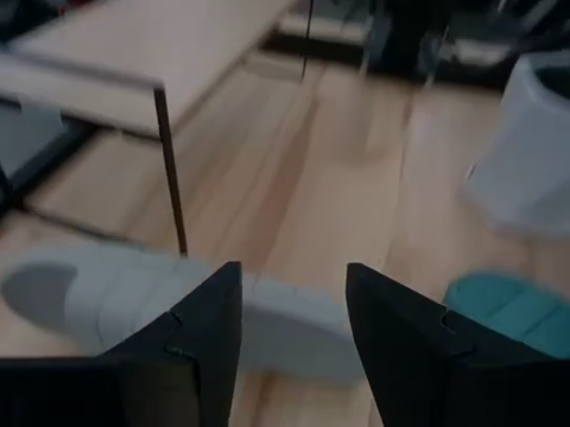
Input: Swinging the camera left or right would put the grey slide at (89, 290) farther from the centre of view. Which is it?
Output: right
Input: Where would you grab the thin black leg at (160, 102), its right or left side, to pull it out toward the nearest side edge of the image?
Output: left
Input: If the photo were a map with north at the top, would the grey slide at (89, 290) be south of the thin black leg at (160, 102)?
Output: yes
Input: Measured horizontally, which side edge of the photo is a shorter distance from the thin black leg at (160, 102): left or right?
Output: left
